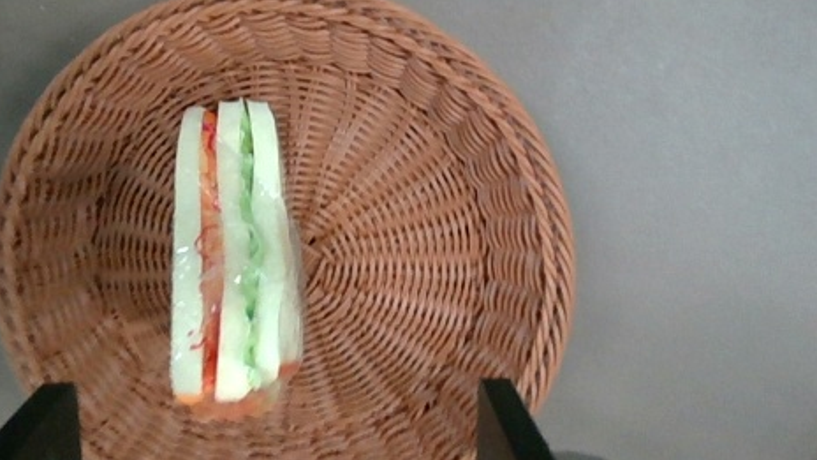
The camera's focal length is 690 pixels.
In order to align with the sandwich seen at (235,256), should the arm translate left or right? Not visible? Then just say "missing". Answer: The answer is left.
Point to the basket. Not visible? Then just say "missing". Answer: (402,261)
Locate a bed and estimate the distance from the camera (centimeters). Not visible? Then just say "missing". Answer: missing
